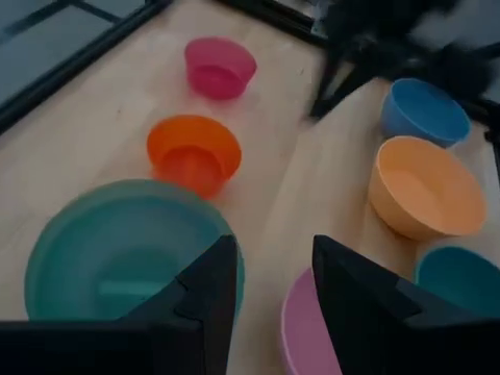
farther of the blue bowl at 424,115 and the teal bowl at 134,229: blue bowl
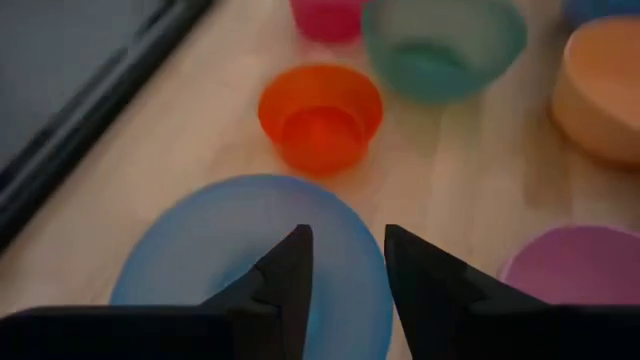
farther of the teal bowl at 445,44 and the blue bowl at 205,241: teal bowl
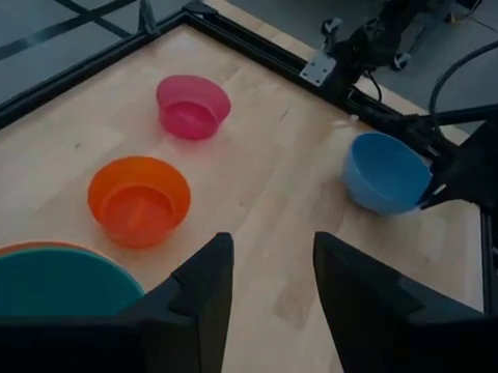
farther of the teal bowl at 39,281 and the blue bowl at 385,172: blue bowl
